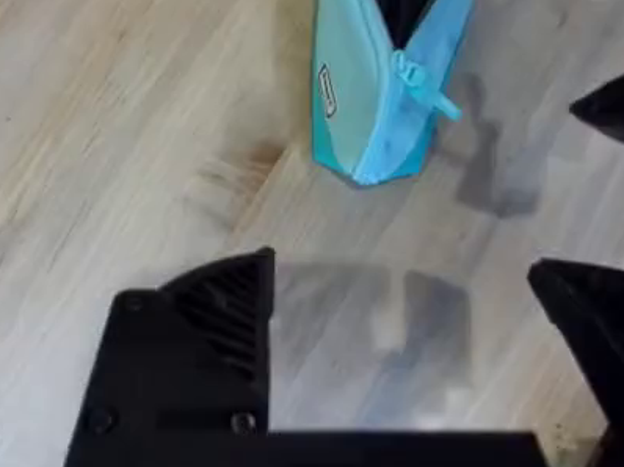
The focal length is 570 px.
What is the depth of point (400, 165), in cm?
38.1
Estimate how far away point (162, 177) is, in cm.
40.5
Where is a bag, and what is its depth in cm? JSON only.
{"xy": [380, 80], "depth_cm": 32.5}
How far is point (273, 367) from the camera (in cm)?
38.8
